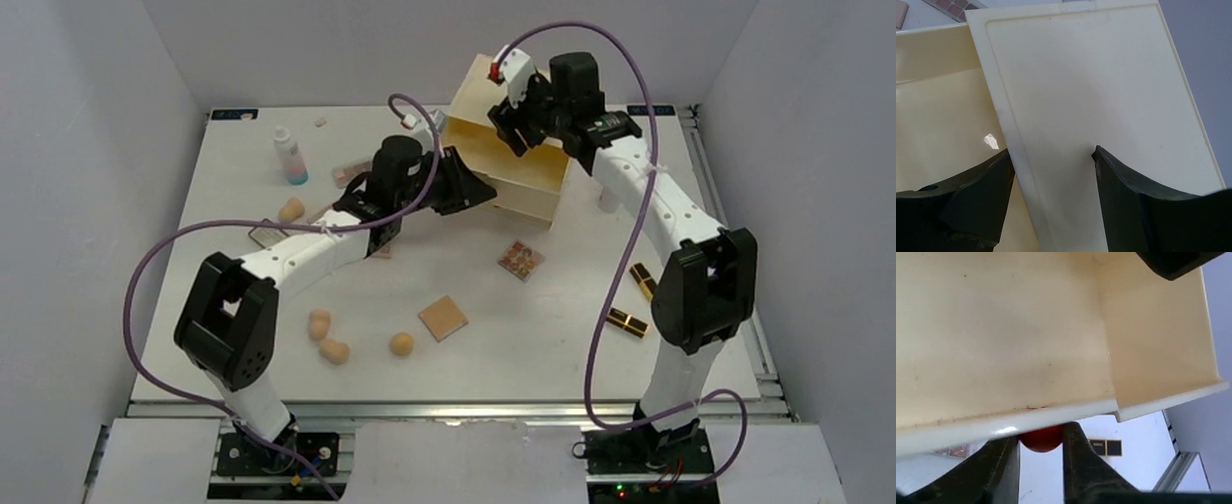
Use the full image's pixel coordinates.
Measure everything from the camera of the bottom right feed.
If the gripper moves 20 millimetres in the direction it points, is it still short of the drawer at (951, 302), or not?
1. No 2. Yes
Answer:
2.
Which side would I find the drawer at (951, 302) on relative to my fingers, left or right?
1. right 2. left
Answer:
2.
